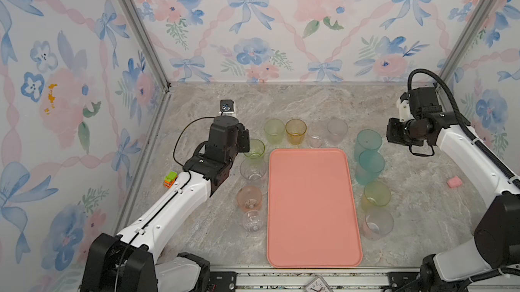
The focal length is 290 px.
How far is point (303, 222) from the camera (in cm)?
85.8
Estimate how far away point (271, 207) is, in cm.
89.6
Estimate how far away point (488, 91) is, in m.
0.992
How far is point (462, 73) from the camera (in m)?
1.143
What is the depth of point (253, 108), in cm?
116.8
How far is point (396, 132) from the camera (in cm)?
79.7
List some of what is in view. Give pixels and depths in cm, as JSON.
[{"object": "yellow green cup", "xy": [379, 194], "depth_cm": 83.7}, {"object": "clear pinkish cup", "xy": [378, 223], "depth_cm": 86.5}, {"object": "clear textured cup", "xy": [337, 129], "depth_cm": 100.0}, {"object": "small clear glass", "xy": [253, 222], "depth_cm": 86.8}, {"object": "pink rectangular tray", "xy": [312, 222], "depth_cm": 85.6}, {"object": "pink tinted glass", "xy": [248, 197], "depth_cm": 88.7}]
